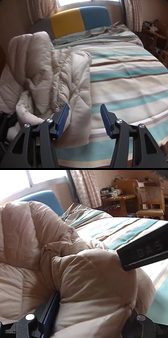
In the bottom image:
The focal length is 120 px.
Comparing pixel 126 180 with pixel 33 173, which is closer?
pixel 33 173

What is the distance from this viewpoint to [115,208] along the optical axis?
5.141 feet

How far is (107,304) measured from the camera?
0.083 meters

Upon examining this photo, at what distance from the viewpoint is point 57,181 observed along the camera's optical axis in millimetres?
1340

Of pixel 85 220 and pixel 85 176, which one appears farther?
pixel 85 176

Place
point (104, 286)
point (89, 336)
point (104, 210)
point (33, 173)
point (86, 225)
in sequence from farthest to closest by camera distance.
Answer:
point (104, 210) > point (33, 173) > point (86, 225) > point (104, 286) > point (89, 336)

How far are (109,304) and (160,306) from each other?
0.089 meters

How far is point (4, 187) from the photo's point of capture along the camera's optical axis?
1002 mm

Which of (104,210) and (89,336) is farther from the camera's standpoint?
(104,210)

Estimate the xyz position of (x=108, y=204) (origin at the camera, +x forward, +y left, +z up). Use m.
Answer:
(1.602, -0.347, 0.719)

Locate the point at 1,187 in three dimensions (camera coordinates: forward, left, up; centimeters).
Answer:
(97.9, 92.9, 77.4)

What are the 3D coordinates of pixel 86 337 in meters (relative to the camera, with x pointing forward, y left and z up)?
(0.065, -0.001, -0.054)

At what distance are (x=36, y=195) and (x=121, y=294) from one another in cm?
121.6

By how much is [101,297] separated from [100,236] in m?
0.315

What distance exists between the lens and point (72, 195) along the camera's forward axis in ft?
4.793

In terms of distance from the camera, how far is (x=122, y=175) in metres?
1.965

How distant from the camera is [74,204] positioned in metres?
1.055

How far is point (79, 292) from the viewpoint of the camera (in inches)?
3.72

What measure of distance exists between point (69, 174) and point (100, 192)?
54.1cm

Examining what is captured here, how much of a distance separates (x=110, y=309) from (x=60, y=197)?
1.559 metres

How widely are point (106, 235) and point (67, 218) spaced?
68.5 cm

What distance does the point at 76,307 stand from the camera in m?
0.089

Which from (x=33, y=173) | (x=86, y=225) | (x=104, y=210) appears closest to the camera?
(x=86, y=225)
